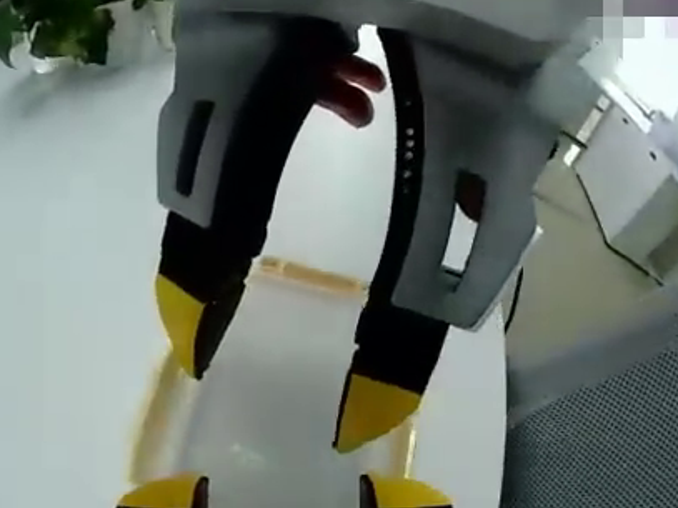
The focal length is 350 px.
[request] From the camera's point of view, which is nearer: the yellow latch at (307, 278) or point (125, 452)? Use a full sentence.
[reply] Of the yellow latch at (307, 278) and point (125, 452), nearest the camera position is point (125, 452).
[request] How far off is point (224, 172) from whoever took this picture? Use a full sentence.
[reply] The camera's distance to point (224, 172) comes out to 89 mm.
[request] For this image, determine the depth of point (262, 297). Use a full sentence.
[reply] The camera is separated from point (262, 297) by 245 mm.
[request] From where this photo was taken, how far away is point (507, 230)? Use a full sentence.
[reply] Measured from the camera, point (507, 230) is 68 mm away.
